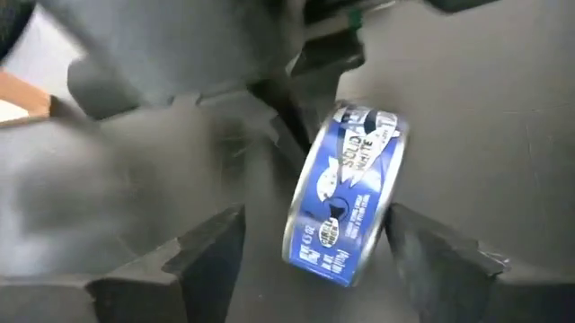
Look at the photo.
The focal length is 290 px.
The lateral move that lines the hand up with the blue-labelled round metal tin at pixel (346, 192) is 1.0 centimeters to the right.
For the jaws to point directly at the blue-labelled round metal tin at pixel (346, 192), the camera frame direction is up.
